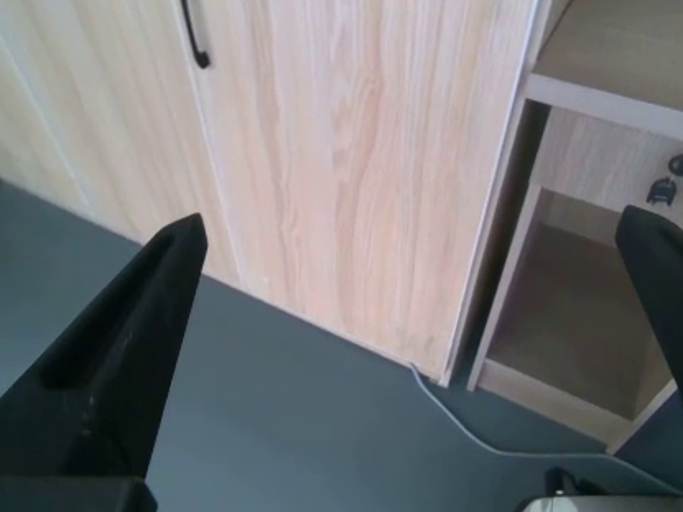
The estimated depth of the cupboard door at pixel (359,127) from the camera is 67 cm.
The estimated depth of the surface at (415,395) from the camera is 104 cm.
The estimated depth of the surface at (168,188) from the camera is 95 cm.
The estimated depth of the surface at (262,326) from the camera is 113 cm.
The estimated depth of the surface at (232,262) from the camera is 103 cm.
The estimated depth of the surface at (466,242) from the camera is 73 cm.
